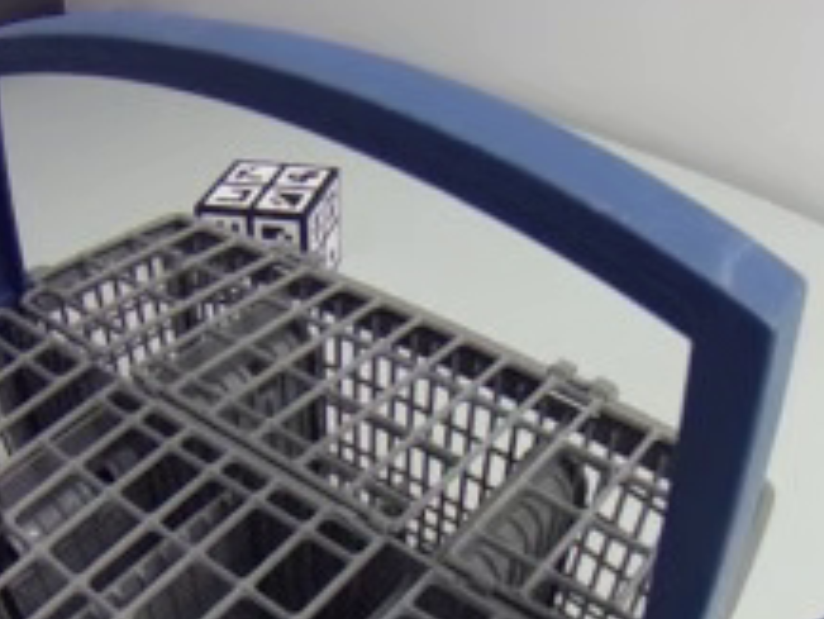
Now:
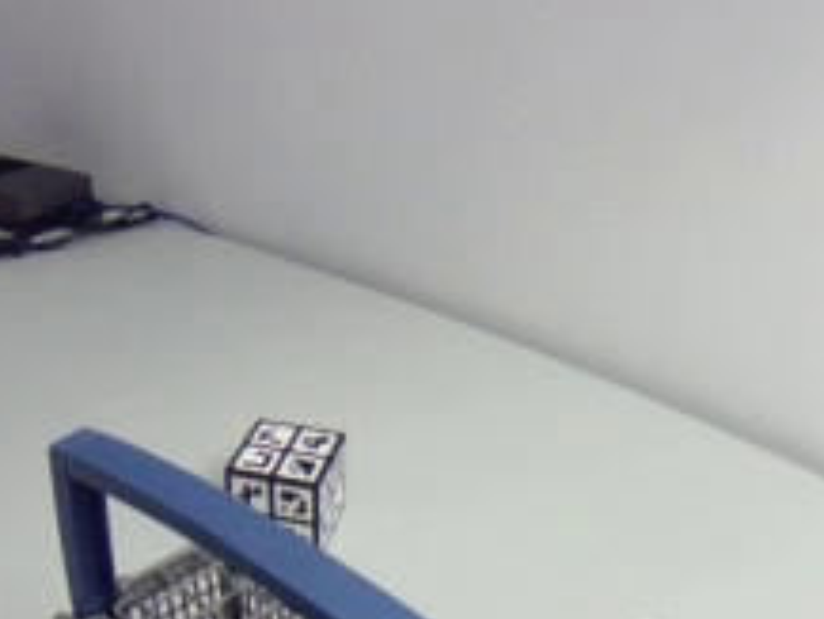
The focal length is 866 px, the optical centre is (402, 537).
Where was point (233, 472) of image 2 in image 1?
[204, 209]
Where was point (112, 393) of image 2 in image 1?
[75, 184]
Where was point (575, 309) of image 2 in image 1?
[596, 74]
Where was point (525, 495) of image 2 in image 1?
hidden
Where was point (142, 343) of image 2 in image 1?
[112, 129]
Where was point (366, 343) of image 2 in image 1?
hidden
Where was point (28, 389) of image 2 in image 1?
out of view
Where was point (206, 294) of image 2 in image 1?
hidden
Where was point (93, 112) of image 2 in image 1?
out of view
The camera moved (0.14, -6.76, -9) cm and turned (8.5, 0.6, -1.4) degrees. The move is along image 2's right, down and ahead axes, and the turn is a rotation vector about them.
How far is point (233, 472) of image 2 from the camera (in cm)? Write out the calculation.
Match in image 1: (204, 209)
Lens distortion: too large to triangulate
Depth ≈ 51.6 cm
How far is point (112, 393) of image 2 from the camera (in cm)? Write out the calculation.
Match in image 1: (75, 184)
Lens distortion: too large to triangulate
Depth ≈ 69.2 cm
